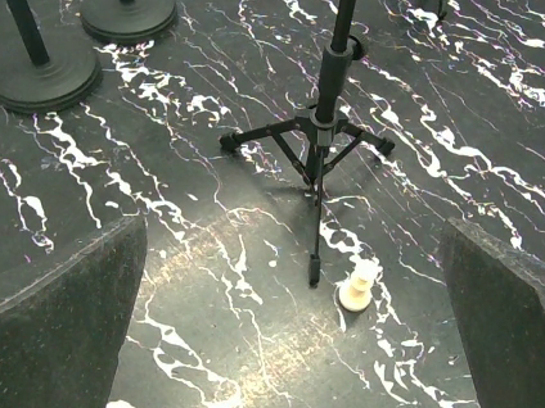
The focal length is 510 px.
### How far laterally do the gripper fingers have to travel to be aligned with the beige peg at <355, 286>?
44 mm right.

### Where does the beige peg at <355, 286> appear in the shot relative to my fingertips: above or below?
Below.

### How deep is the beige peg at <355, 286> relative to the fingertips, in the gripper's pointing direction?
92 mm.

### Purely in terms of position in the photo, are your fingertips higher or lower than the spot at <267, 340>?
Higher.

